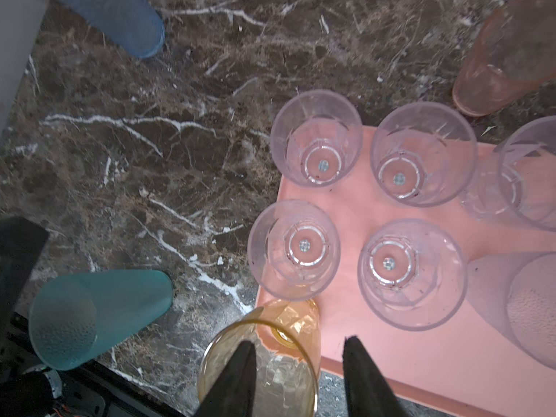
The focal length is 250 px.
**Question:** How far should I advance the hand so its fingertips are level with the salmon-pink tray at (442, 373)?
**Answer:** 10.1 centimetres

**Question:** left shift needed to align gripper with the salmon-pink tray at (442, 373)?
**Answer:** nope

